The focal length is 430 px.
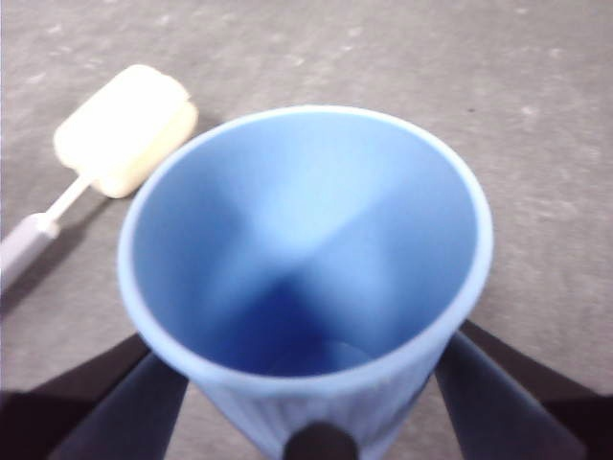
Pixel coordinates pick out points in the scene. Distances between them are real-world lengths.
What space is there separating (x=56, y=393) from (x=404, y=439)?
144mm

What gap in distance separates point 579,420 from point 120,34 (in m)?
0.44

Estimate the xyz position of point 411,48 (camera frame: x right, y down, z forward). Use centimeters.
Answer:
(8.1, -15.0, 36.1)

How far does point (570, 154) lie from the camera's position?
278 millimetres

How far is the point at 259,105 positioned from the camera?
1.051 feet

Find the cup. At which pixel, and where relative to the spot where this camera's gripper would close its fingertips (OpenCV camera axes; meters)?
(307, 249), offset (-0.002, -0.019, 0.006)

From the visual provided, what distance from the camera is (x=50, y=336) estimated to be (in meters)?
0.21

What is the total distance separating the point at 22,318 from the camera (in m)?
0.22

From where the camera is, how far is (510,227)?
0.801 feet

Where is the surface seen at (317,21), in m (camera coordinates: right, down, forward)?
(0.003, -0.189, 0.394)

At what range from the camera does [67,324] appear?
0.21 meters

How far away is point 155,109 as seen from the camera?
25.5 cm

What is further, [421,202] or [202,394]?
[202,394]

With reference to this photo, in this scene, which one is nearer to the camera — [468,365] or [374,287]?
[468,365]

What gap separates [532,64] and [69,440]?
380mm

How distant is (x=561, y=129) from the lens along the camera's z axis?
0.29 meters

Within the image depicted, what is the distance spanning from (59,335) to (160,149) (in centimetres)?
11.6

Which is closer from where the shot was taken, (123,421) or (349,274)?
(123,421)
